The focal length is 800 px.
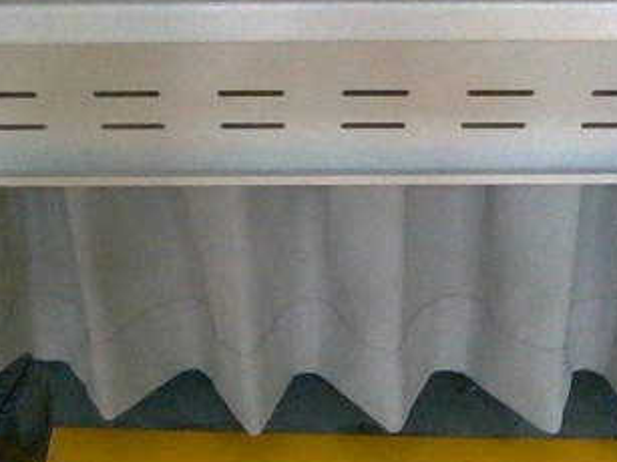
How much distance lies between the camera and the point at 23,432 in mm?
91

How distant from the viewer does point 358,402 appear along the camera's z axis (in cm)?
81.1

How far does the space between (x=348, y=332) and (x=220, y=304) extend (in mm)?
135

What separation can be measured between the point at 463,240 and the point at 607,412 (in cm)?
26.5

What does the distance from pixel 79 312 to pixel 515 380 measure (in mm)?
435

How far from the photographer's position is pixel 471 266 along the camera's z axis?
2.585 ft

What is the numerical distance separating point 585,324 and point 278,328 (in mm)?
306

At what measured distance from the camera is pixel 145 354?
0.793m

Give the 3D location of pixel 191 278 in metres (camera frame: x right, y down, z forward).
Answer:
(-0.117, 0.046, 0.799)

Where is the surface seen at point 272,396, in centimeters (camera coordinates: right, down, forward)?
(-3.6, 16.1, 79.4)

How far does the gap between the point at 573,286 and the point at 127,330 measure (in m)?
0.437

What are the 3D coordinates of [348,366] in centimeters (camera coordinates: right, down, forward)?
(3.9, 13.2, 79.8)

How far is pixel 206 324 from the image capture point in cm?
81.4

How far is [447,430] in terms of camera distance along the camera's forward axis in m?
0.873

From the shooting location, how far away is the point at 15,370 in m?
0.092

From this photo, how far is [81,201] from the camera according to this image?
2.296 ft

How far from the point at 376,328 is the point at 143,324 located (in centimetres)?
22.9

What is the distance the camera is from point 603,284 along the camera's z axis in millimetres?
797
